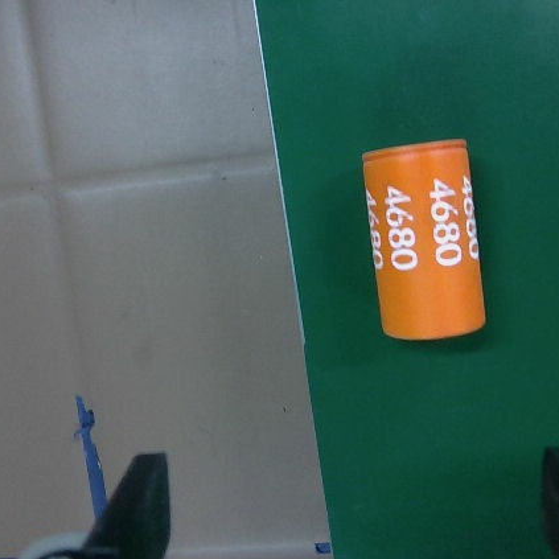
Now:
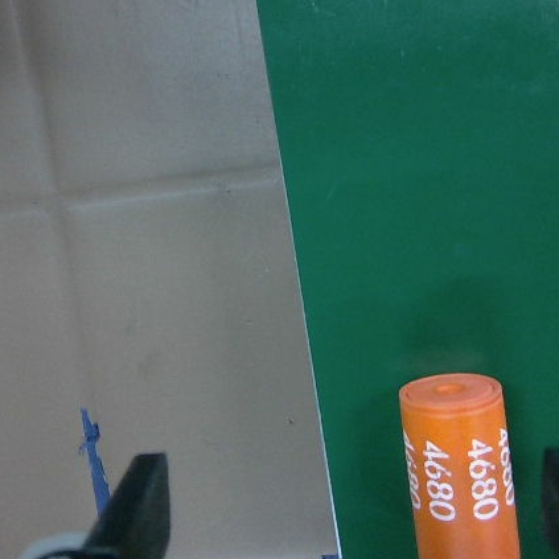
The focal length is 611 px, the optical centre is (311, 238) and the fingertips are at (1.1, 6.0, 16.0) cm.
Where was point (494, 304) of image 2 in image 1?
[489, 295]
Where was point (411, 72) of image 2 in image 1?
[405, 57]
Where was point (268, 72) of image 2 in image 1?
[264, 58]
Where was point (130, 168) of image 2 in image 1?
[126, 155]
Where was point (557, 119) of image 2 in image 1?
[548, 106]
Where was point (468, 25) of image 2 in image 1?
[462, 11]
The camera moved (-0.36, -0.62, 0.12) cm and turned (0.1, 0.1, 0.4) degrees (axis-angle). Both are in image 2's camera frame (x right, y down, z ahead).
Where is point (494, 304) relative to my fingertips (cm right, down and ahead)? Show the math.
Match in image 1: (489, 295)
Lens distortion: small
With the camera's turn undone = (489, 295) rotated by (-0.1, -0.1, -0.4) degrees = (488, 295)
Parallax in y = 295 - 304 = -9 px, too small to triangulate
Estimated depth ≈ 28.7 cm
Right of the camera = (x - centre x) * depth / focal length = (494 - 311) * 28.7 / 611 = 8.6 cm
Down from the camera = (y - centre y) * depth / focal length = (304 - 238) * 28.7 / 611 = 3.1 cm
From the fingertips = (right, down, depth) - fingertips = (8.6, 3.1, 28.7) - (1.1, 6.0, 16.0) = (7.5, -2.9, 12.7) cm
Would closing now pinch that exact spot? no
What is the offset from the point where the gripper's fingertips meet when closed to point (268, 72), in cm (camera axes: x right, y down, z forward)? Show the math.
Match in image 1: (264, 58)
Lens distortion: small, but the parallax is too slight for a reliable depth
Estimated depth ≈ 28.8 cm
Right of the camera = (x - centre x) * depth / focal length = (268 - 311) * 28.8 / 611 = -2.0 cm
Down from the camera = (y - centre y) * depth / focal length = (72 - 238) * 28.8 / 611 = -7.8 cm
From the fingertips = (right, down, depth) - fingertips = (-2.0, -7.8, 28.8) - (1.1, 6.0, 16.0) = (-3.1, -13.8, 12.8) cm
Would closing now pinch that exact spot? no
